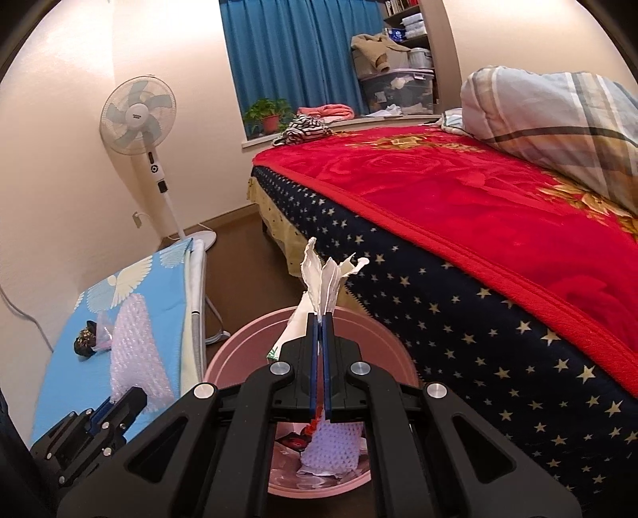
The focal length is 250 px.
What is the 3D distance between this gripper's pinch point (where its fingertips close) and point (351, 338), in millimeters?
212

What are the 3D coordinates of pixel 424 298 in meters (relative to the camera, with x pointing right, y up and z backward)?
(0.090, -0.031, -0.193)

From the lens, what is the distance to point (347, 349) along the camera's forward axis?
0.091m

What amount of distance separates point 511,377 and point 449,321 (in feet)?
0.231

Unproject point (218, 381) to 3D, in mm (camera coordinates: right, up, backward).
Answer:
(-127, -152, -266)

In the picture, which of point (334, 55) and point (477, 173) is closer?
point (477, 173)

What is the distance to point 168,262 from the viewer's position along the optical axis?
0.506 metres

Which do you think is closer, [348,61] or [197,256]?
[197,256]

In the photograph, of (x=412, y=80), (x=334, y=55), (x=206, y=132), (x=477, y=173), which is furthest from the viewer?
(x=334, y=55)

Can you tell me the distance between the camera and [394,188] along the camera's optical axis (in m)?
0.296

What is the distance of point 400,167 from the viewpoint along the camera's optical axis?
36.1 centimetres

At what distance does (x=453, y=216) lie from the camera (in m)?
0.211

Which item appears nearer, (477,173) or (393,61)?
(477,173)

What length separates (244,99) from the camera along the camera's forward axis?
1.734 m

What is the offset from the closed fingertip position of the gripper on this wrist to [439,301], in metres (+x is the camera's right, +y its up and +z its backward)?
(0.095, 0.005, -0.048)

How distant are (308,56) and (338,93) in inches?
19.60

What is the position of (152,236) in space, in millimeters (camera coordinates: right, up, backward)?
(-1051, 160, -1290)

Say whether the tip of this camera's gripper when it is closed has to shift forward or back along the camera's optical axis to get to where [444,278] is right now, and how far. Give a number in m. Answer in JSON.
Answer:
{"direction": "forward", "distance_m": 0.045}

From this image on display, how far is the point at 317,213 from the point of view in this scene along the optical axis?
0.373 metres

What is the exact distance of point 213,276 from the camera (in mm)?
1109

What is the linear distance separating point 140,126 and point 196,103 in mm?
454

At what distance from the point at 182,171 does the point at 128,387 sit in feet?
5.037

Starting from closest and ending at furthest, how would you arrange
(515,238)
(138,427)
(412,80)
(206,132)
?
(515,238), (138,427), (206,132), (412,80)

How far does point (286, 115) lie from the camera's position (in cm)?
167.7

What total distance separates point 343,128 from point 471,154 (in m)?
1.384

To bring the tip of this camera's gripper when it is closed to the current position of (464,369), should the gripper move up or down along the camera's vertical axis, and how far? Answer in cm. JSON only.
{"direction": "down", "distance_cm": 5.2}

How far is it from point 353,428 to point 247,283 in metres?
0.807
